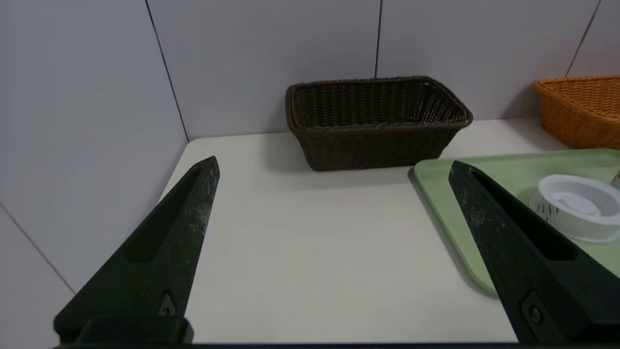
Looking at the surface at 539,271 and the surface at 395,181, the one further back is the surface at 395,181.
The z-distance from the camera to the surface at 151,92 is 53.1 cm.
The distance from the camera to the surface at 336,83 is 61.4 cm.
From the viewpoint of this photo, the surface at 571,330 is 6.5 cm away.
The depth at the surface at 503,287 is 8.9 cm.
The 3D distance between the surface at 571,330 and the surface at 395,181 comes to 46.5 cm.
The distance from the camera to the surface at 317,188 is 51.7 cm.
